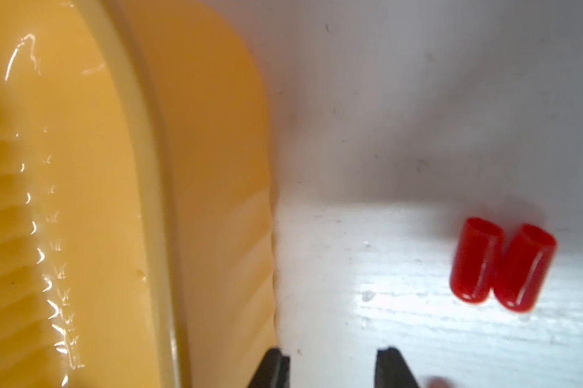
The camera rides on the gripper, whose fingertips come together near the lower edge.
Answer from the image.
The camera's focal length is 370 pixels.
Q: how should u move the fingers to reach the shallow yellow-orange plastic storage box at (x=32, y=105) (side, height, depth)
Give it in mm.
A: Should be 132 mm to the left, 32 mm up and 94 mm forward.
